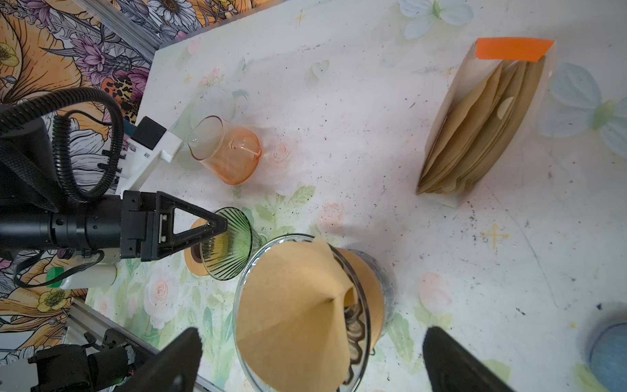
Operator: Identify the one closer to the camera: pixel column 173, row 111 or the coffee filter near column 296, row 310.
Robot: coffee filter near column 296, row 310
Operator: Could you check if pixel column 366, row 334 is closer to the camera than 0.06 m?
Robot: no
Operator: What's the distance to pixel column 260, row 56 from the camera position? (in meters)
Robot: 0.508
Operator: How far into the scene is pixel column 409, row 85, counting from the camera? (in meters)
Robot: 0.345
